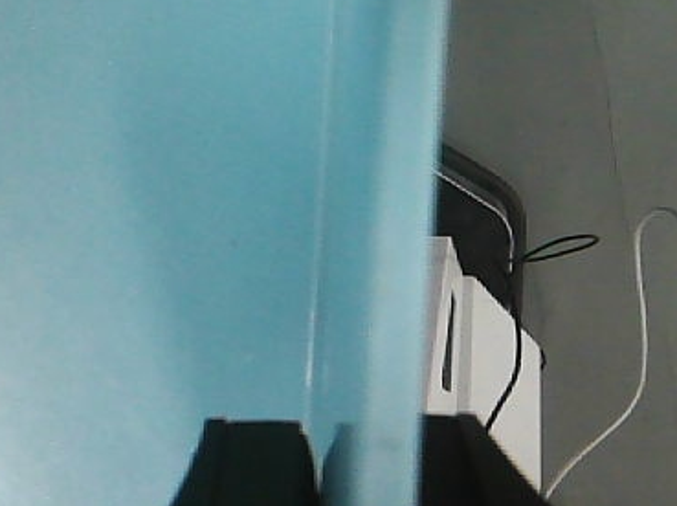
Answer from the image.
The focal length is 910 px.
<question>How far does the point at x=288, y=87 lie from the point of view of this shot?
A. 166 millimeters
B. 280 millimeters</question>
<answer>A</answer>
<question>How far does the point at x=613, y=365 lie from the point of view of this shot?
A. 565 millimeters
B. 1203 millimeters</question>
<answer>B</answer>
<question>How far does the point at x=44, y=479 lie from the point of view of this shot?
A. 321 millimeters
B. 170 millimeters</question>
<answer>B</answer>
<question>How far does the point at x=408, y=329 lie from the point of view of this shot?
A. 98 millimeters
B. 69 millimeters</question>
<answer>A</answer>
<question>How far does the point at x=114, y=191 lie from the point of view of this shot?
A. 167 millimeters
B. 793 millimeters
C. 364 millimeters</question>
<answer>A</answer>
